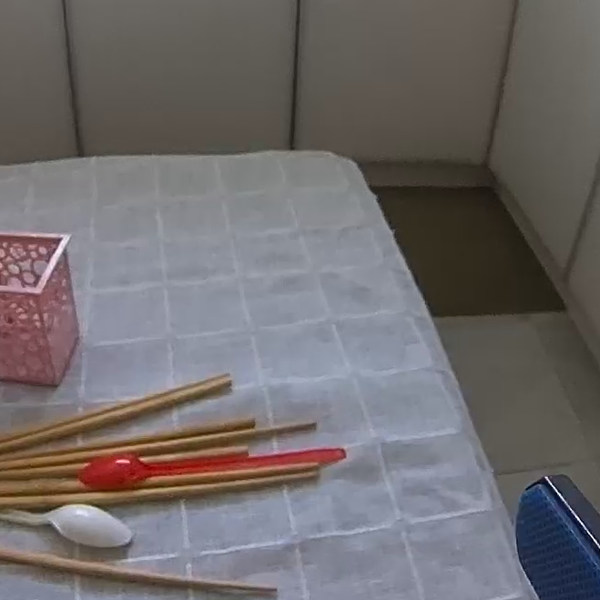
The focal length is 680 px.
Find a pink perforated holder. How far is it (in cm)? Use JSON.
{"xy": [9, 347], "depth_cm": 49.9}
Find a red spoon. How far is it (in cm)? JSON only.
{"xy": [100, 473], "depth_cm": 44.1}
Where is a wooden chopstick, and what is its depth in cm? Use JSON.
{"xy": [151, 404], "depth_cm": 49.6}
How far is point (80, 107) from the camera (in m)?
1.16
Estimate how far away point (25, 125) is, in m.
1.17
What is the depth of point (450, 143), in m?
1.25
